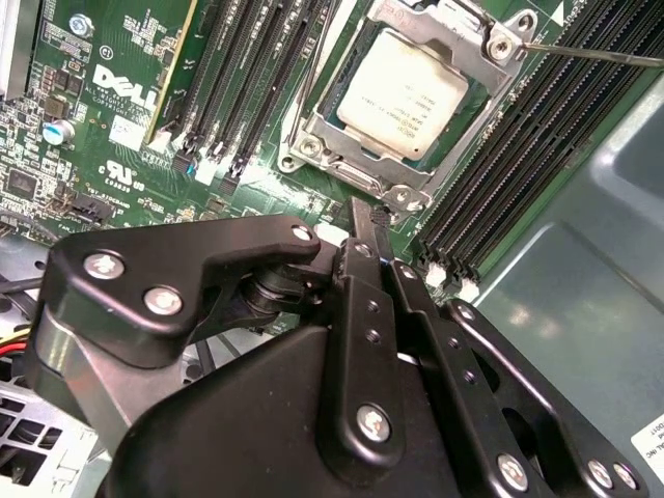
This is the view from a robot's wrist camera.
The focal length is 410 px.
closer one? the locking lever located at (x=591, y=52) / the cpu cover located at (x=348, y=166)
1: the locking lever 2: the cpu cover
1

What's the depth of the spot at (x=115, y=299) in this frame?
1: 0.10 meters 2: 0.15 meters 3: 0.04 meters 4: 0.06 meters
4

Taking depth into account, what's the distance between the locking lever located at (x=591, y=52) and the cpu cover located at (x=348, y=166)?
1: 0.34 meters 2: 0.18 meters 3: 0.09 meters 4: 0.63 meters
3

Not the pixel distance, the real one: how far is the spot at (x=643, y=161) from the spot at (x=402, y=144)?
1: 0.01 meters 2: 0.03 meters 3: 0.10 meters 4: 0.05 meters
3

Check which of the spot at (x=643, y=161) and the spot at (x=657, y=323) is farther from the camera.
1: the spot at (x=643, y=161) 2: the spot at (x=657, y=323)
1

